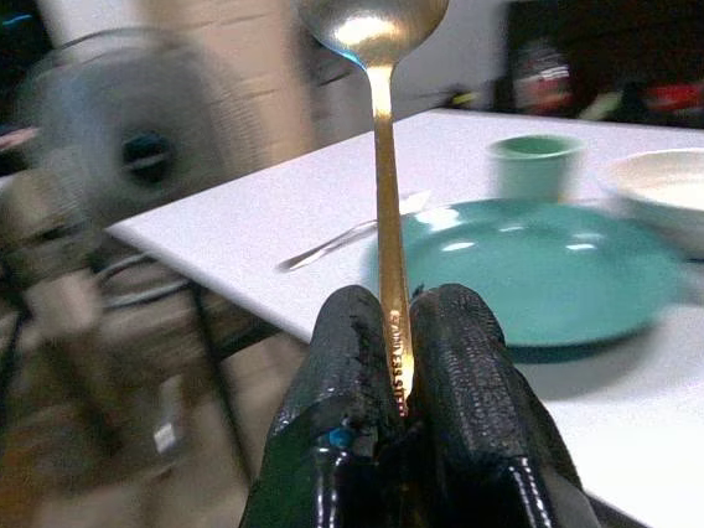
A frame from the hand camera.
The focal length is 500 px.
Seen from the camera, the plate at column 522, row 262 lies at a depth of 415 millimetres.
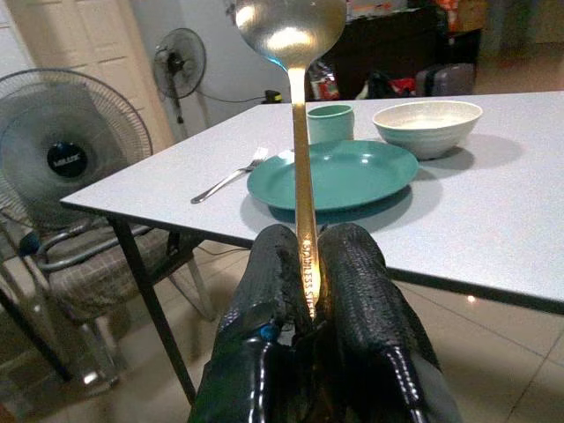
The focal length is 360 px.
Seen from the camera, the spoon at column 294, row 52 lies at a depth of 139 millimetres.
